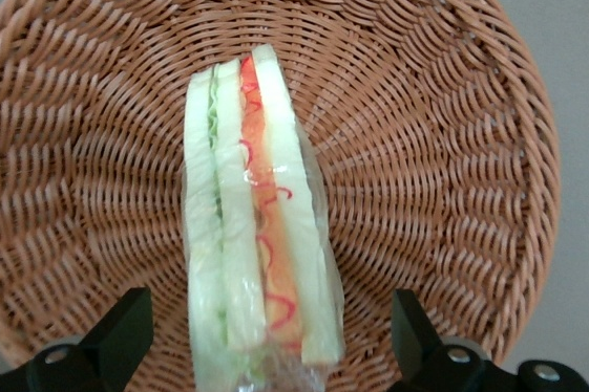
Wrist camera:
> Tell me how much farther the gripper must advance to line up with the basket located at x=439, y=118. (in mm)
About 78 mm.
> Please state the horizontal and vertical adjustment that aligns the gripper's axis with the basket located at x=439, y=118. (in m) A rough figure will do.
0.09 m right, 0.07 m up.
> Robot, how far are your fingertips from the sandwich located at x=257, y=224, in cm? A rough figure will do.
About 4 cm.
